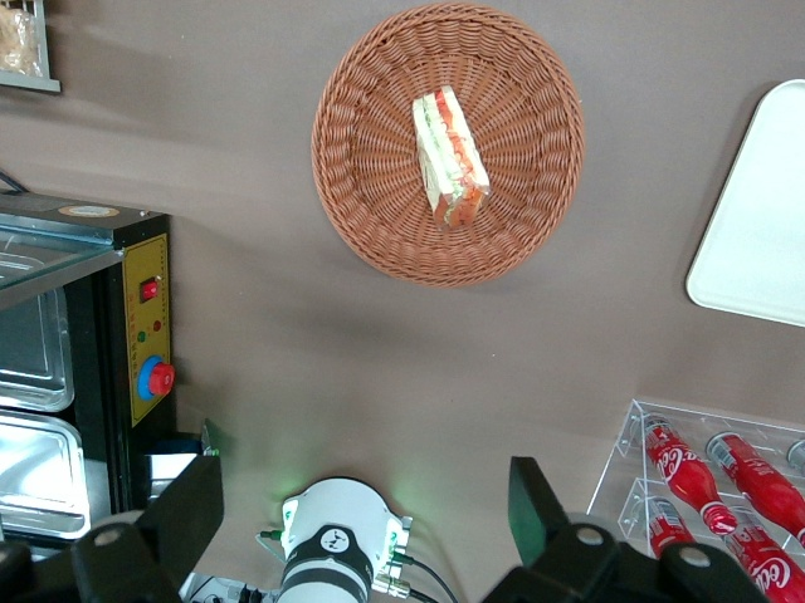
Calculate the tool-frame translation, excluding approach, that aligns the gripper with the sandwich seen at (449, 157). Shift 2.2 inches right and 5.7 inches up.
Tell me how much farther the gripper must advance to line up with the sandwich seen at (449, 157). About 13.6 inches, forward only.
